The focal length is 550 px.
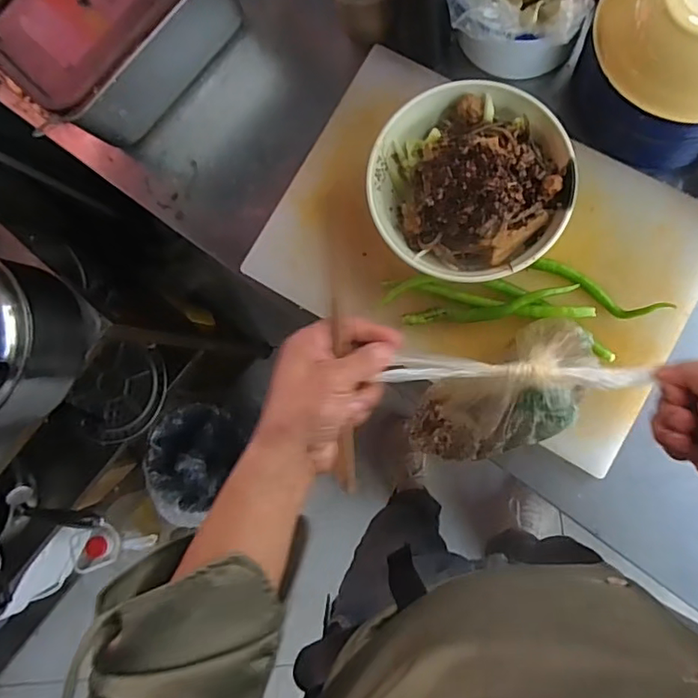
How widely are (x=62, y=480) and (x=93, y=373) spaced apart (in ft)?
0.838

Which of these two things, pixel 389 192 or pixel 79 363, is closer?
pixel 389 192

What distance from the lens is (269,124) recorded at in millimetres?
712

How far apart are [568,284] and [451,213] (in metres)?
0.170

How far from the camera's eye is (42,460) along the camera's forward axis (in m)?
1.147

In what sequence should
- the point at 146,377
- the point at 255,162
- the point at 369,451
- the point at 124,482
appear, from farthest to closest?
the point at 124,482
the point at 369,451
the point at 146,377
the point at 255,162

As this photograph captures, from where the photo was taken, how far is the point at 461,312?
0.608m

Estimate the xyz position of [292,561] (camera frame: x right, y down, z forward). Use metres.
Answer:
(-0.039, 0.150, 0.406)

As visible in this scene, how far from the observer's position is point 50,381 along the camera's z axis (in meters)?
0.773

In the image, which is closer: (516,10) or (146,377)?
(516,10)

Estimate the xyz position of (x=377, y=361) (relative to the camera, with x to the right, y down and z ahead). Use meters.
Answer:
(0.023, 0.009, 0.436)

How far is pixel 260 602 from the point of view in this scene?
0.369m

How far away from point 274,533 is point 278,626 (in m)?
0.057

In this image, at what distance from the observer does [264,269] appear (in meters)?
0.674

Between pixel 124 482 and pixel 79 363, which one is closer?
pixel 79 363

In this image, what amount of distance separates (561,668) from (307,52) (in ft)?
2.369

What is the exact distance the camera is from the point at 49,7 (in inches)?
23.70

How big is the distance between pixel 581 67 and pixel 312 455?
551mm

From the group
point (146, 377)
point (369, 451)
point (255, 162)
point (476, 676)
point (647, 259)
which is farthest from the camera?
point (369, 451)

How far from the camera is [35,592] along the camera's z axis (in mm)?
1325

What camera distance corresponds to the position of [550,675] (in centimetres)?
26.3

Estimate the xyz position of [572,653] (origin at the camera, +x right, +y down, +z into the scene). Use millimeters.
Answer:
(113, 152, 275)

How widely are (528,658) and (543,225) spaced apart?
398 millimetres
